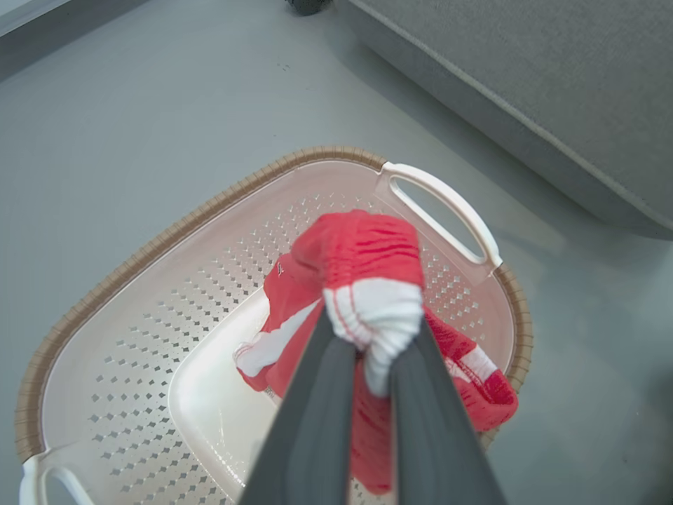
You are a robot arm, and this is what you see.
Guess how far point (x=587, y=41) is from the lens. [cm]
24.6 cm
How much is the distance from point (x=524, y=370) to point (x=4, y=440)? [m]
0.475 m
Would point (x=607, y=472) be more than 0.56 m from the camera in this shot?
no
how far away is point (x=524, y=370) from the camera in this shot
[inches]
8.5 in
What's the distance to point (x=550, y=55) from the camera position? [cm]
27.3 cm
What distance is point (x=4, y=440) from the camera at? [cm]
34.0 cm
